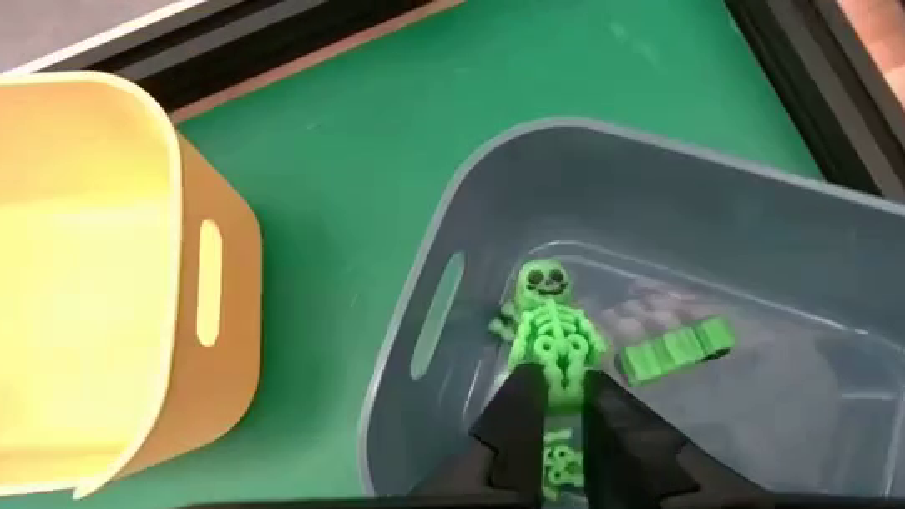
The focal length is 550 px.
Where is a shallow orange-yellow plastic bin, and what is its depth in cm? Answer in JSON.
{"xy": [119, 247], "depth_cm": 19.3}
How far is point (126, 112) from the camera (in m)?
0.15
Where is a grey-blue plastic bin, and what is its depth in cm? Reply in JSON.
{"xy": [869, 398], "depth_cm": 17.5}
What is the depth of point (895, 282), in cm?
15.6
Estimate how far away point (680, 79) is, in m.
0.20
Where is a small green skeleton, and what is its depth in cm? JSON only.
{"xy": [553, 351], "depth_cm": 12.0}
